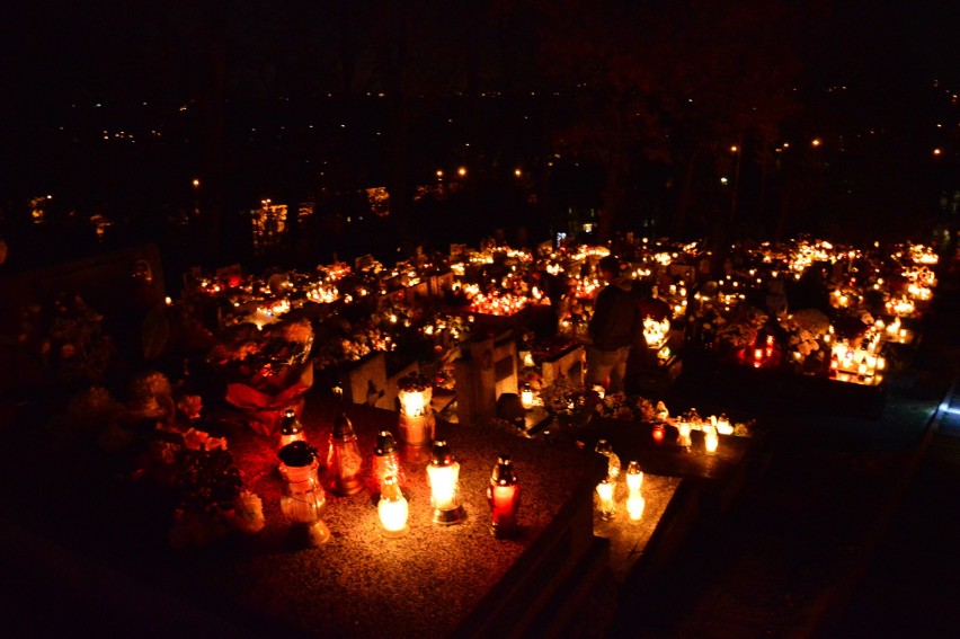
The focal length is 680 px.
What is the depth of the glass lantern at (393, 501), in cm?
334.0
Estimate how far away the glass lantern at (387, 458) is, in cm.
355.3
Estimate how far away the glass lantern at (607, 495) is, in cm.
580.9
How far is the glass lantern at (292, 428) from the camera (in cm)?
368.9
